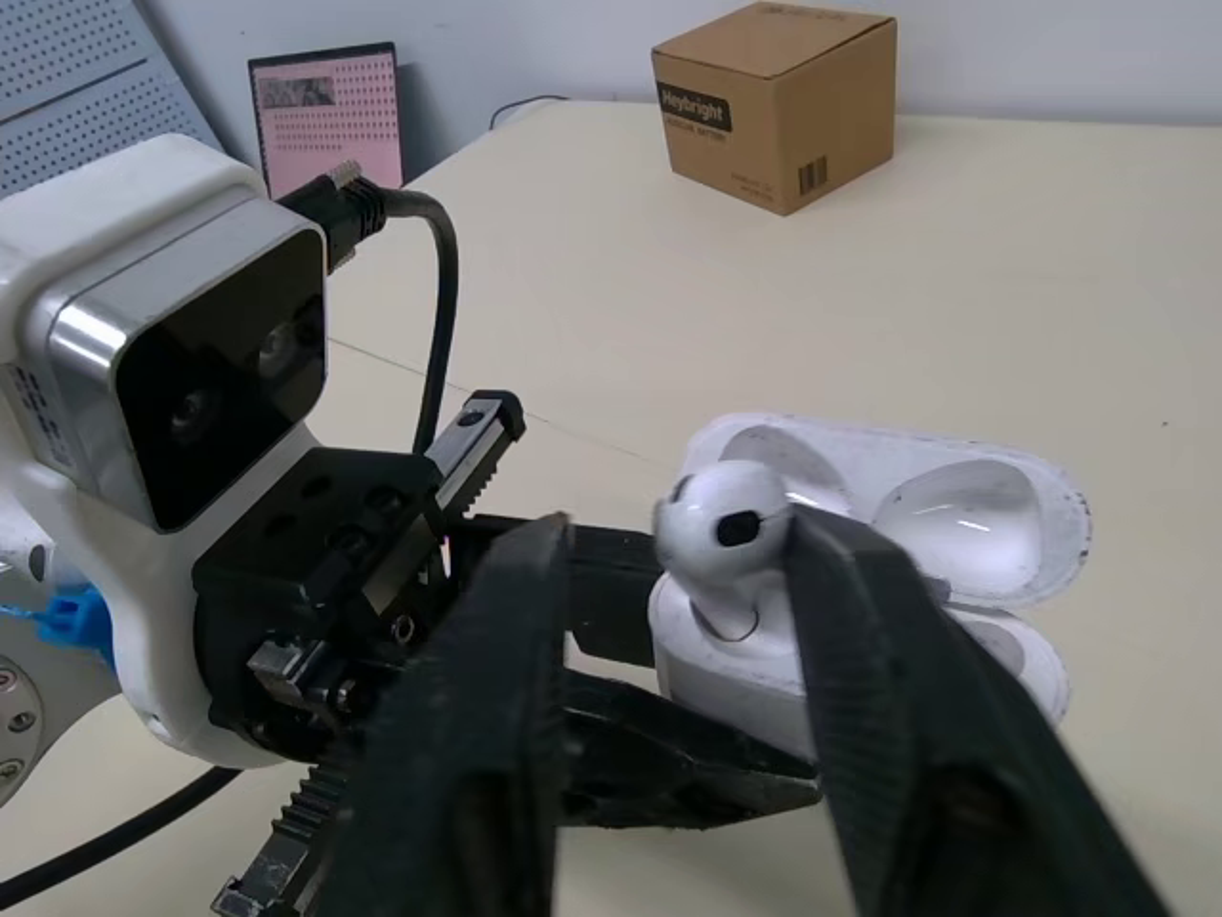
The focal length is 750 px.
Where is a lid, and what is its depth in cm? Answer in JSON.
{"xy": [760, 39], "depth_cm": 47.3}
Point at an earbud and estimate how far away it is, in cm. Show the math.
Pixel: (722, 520)
Edge pixels: (656, 531), (780, 560)
Size in pixels = sqrt((780 - 656)**2 + (560 - 531)**2) = 127 px
Actual size ~ 1.6 cm
Depth = focal length * actual size / size in pixels = 750 * 1.6 / 127 = 9.4 cm
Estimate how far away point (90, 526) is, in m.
0.117
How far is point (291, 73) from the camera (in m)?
0.916
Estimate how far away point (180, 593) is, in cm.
13.4
